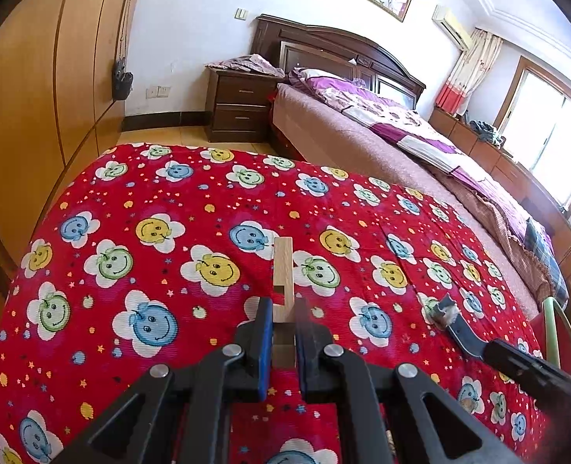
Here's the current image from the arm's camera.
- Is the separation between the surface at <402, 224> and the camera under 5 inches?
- no
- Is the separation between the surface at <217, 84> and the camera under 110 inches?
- yes
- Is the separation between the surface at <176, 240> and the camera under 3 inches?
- no
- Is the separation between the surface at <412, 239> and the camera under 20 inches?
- yes
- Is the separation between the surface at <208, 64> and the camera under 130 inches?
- yes
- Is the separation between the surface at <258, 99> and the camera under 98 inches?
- yes
